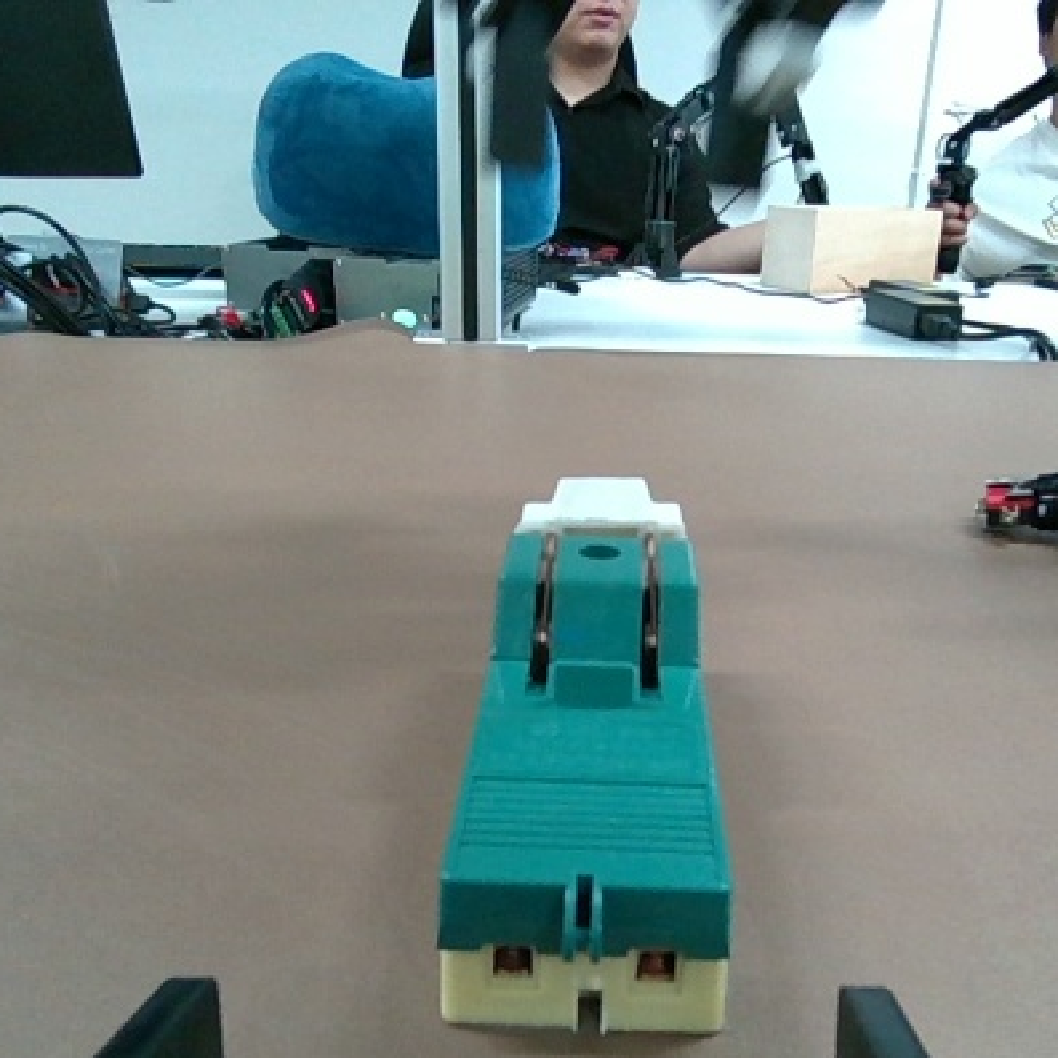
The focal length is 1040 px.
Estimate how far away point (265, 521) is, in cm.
37.9
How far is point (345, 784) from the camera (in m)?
0.222
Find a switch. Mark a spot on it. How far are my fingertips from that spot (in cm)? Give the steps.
Where the fingertips would meet: at (532, 1041), depth ≈ 16.4 cm
Switch: at (590, 800), depth ≈ 16.7 cm
Ahead = object depth − fingertip depth = 16.7 − 16.4 = 0.3 cm
Right of the fingertips ≈ 0.9 cm
Down from the fingertips ≈ -3.8 cm
Total distance = √(ahead² + right² + down²) = √(0.3² + 0.9² + (-3.8)²) = 3.9 cm
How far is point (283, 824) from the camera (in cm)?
20.8
